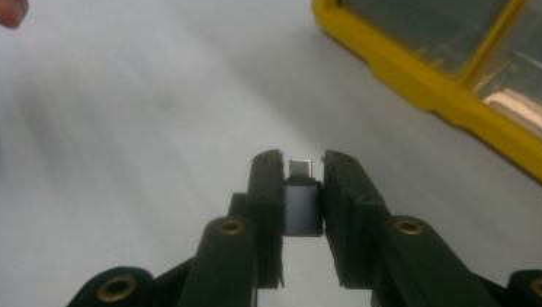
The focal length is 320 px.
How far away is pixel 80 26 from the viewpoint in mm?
283

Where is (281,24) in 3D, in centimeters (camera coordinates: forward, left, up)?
(28.5, -0.9, 11.7)

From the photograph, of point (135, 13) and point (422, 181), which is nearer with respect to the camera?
point (422, 181)

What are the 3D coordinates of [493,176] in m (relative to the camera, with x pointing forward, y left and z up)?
(0.199, -0.142, -0.015)

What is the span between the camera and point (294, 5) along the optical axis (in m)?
0.300

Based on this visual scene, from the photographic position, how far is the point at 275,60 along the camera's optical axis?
0.848ft

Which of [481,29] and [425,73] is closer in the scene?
[481,29]

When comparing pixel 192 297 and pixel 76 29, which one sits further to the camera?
pixel 76 29

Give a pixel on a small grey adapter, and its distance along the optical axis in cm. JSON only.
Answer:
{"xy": [301, 204], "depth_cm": 8.9}

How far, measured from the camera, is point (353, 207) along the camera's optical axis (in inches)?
2.82

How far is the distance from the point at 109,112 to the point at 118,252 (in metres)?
0.105

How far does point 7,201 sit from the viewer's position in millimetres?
191

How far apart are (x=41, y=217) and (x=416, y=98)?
25.5cm

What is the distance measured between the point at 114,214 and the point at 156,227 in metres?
0.027

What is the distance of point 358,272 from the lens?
0.247 ft

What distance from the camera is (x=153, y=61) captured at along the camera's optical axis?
258 millimetres

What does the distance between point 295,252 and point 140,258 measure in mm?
85

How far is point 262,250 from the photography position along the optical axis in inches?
2.91
